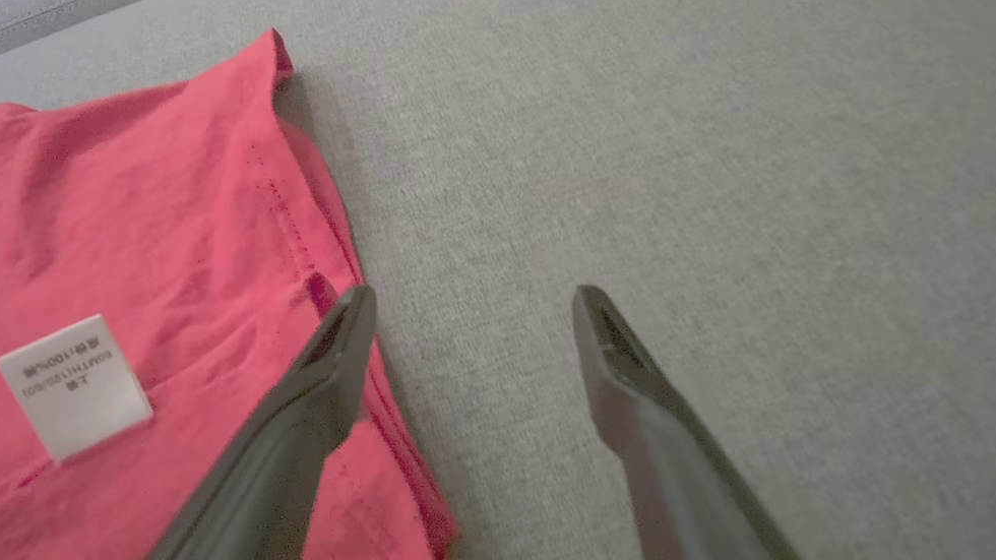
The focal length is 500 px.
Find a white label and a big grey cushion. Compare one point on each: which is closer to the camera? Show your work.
White label: at (71, 377), depth ≈ 13.5 cm
Big grey cushion: at (644, 92), depth ≈ 20.1 cm
Depths: 13.5 < 20.1
Answer: white label
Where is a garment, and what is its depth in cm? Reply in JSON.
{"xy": [138, 206], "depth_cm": 18.8}
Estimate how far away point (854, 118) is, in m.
0.181
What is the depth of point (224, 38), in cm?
26.6
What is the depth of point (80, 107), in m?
0.209
